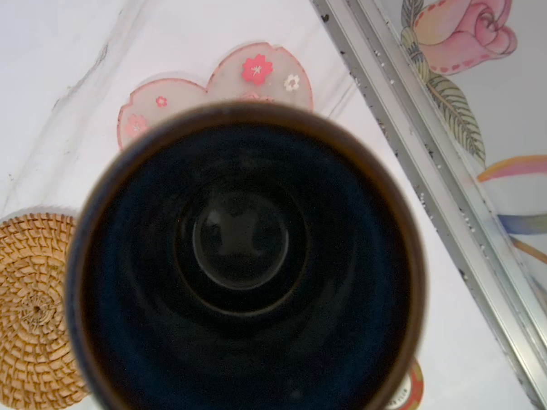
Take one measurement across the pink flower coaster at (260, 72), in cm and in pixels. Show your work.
Actual span ≈ 11.6 cm
Edges: (120, 109), (305, 72)
Apparent span = √((305 - 120)² + (109 - 72)²) = 189 px
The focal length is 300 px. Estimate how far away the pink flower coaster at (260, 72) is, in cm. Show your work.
Depth = focal length · actual span / apparent span = 300 · 11.6 / 189 = 18.4 cm
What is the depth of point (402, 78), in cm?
23.5
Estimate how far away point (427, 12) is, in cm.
20.3
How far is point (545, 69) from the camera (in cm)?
15.7
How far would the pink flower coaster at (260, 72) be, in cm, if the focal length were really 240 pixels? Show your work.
Depth = focal length · actual span / apparent span = 240 · 11.6 / 189 = 14.7 cm
